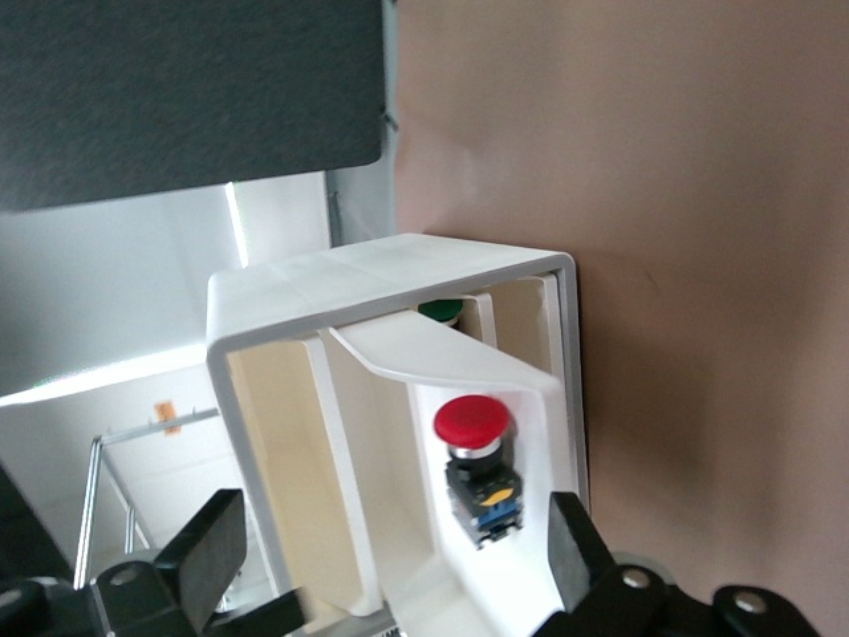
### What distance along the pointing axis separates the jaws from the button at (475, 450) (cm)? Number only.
9.5

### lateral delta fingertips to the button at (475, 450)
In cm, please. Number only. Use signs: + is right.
+3.4

